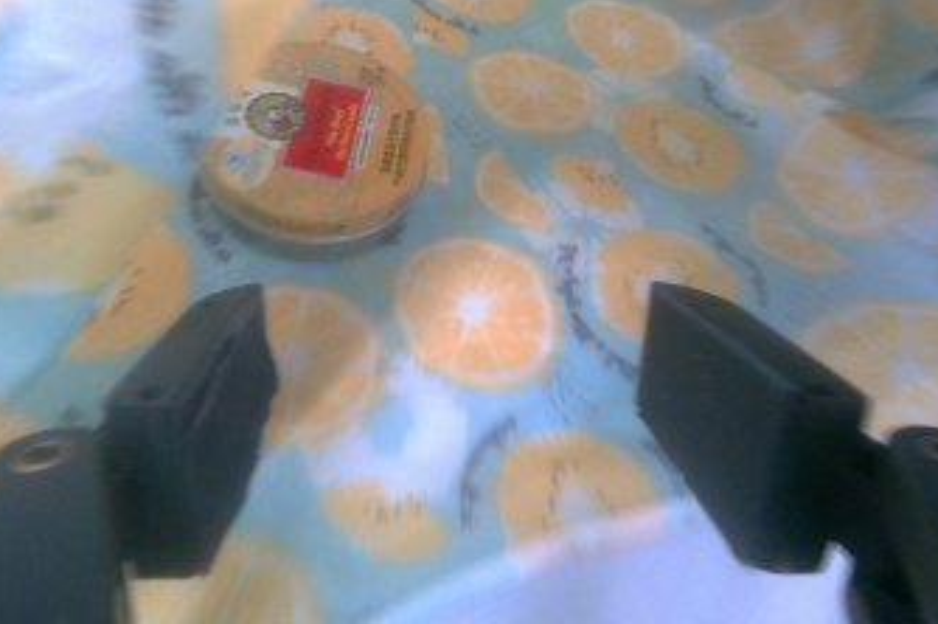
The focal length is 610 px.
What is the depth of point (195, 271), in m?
0.173
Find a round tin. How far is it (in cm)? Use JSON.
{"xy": [313, 147], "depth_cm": 18.3}
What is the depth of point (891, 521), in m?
0.061
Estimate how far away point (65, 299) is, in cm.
16.5
